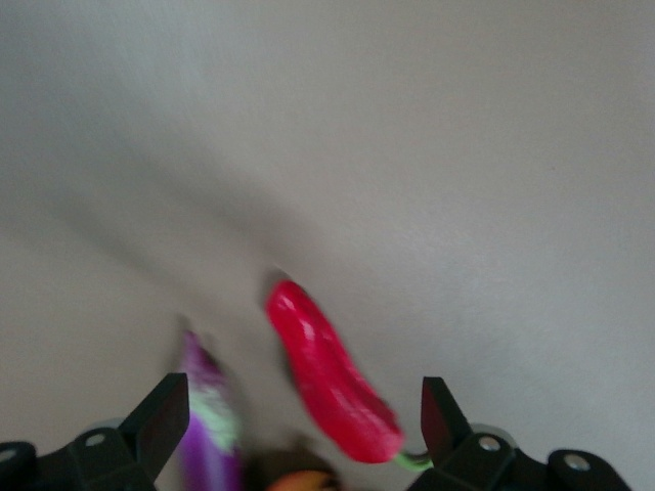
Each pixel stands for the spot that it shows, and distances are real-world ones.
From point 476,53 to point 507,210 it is 10.1 cm.
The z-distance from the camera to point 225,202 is 24.8 cm.
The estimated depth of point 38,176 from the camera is 23.6 cm.
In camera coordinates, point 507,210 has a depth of 26.4 cm.
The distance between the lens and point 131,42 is 22.8 cm.
